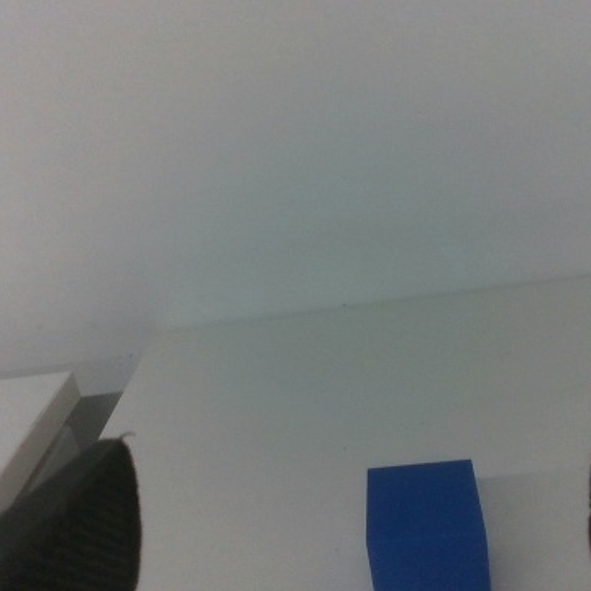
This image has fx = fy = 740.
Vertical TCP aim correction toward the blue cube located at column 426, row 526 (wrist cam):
down
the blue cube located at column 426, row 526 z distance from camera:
31.6cm
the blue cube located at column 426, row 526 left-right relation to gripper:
right
